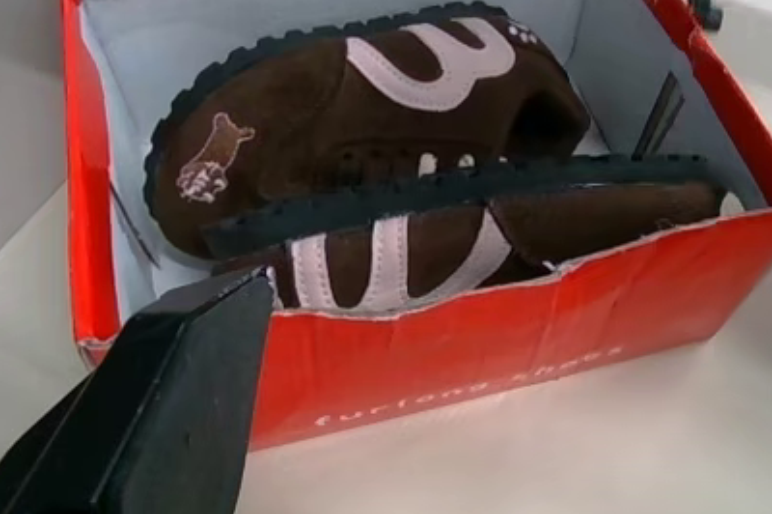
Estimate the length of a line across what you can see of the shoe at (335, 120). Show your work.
Real span ≈ 15.1 cm
Edges: (146, 173), (556, 59)
Span in the image = √((556 − 146)² + (173 − 59)²) = 426 px
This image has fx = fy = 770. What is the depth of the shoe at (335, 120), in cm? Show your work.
Distance = focal length × real span ÷ span in the image = 770 × 15.1 ÷ 426 = 27.3 cm
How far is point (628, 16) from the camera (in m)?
0.29
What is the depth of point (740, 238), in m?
0.21
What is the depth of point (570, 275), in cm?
20.1
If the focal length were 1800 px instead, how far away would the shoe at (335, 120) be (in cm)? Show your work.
Distance = focal length × real span ÷ span in the image = 1800 × 15.1 ÷ 426 = 63.8 cm
